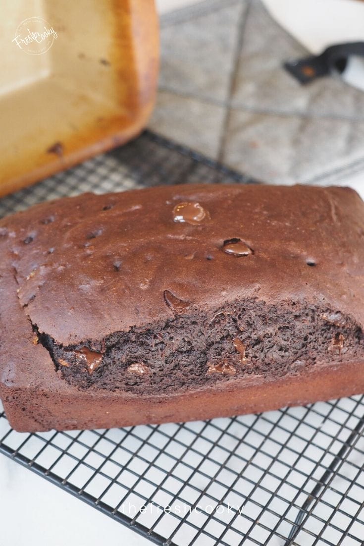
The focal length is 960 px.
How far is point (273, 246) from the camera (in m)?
0.462
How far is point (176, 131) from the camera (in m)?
0.641
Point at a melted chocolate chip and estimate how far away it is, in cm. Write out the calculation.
Location: (190, 213)
Endpoints: (172, 212), (209, 214)
Size in the image = sqrt((209 - 172)^2 + (214 - 212)^2) = 37 px
Actual size: about 1.8 cm
Distance = focal length * actual size / size in the image = 960 * 1.8 / 37 = 46.7 cm
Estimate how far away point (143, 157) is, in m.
0.618
